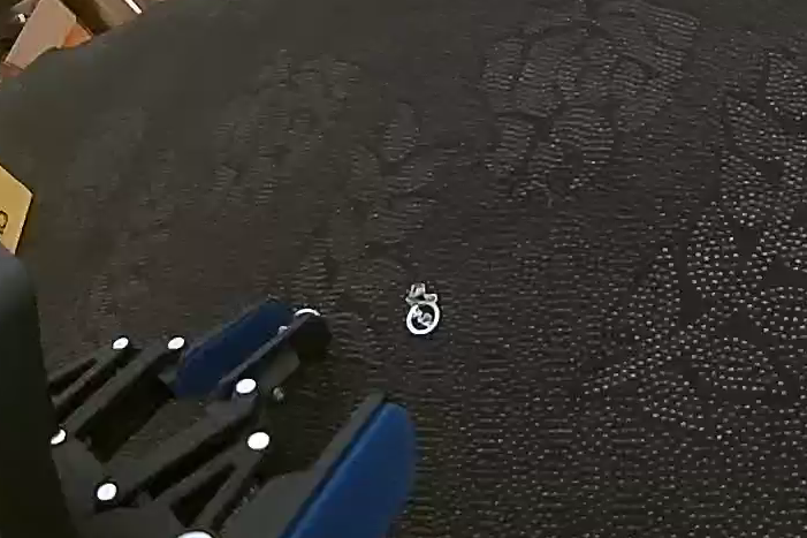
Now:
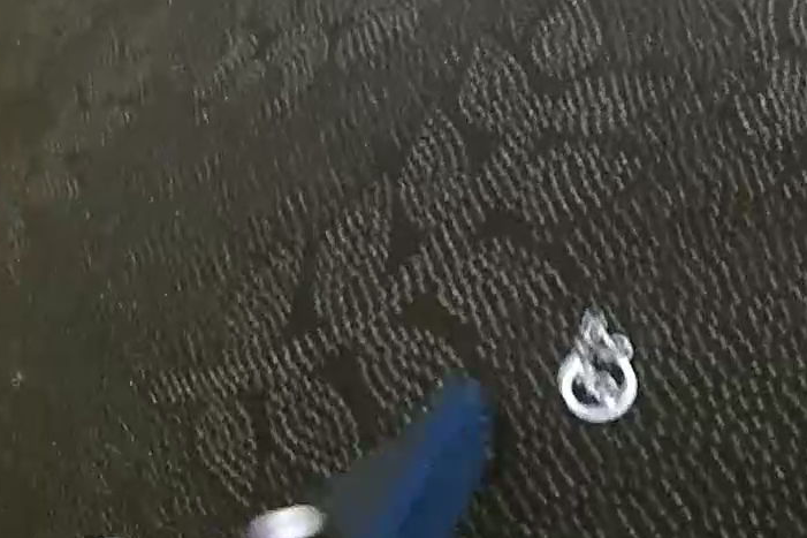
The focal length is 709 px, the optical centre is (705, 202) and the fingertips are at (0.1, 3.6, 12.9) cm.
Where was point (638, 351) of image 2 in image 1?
[439, 298]
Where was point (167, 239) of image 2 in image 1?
[209, 301]
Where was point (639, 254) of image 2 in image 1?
[438, 249]
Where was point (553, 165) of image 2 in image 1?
[396, 213]
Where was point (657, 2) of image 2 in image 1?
[445, 101]
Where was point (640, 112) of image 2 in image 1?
[437, 172]
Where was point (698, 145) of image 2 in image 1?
[464, 185]
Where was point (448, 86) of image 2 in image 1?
[342, 179]
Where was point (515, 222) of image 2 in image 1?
[381, 247]
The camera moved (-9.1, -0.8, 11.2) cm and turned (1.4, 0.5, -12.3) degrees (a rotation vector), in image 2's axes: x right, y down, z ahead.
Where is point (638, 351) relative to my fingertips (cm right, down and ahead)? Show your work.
Same point in image 1: (439, 298)
Lens distortion: too large to triangulate
Depth ≈ 12.6 cm
Right of the camera = (x − centre x) × depth / focal length = (638 − 705) × 12.6 / 709 = -1.2 cm
Down from the camera = (y − centre y) × depth / focal length = (351 − 202) × 12.6 / 709 = 2.6 cm
From the fingertips = (right, down, depth) − fingertips = (-1.2, 2.6, 12.6) − (0.1, 3.6, 12.9) = (-1.3, -1.0, -0.3) cm
If I closed now, would that point be between the fingertips? yes
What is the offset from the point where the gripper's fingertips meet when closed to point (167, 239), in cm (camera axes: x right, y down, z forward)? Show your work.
Same point in image 1: (209, 301)
Lens distortion: too large to triangulate
Depth ≈ 14.0 cm
Right of the camera ≈ -13.6 cm
Down from the camera ≈ 0.9 cm
From the fingertips = (right, down, depth) − fingertips = (-13.6, 0.9, 14.0) − (0.1, 3.6, 12.9) = (-13.7, -2.7, 1.1) cm
If I closed now, would that point be between the fingertips? no
